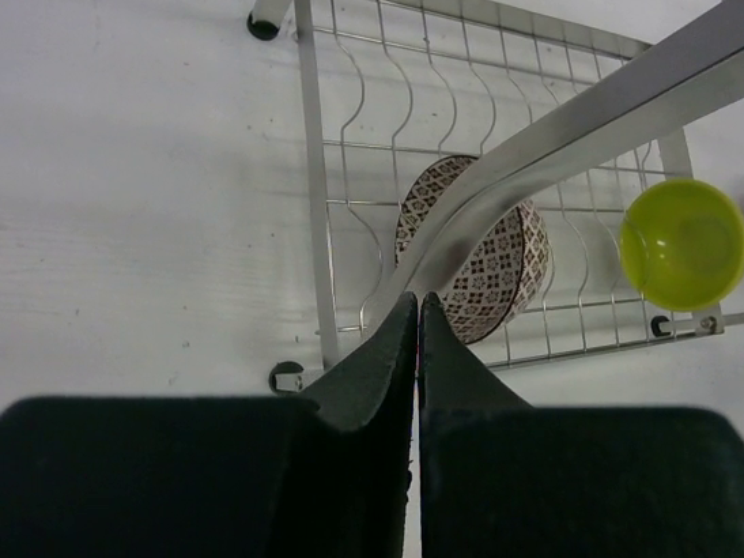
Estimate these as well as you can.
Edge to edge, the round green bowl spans 113 millimeters.
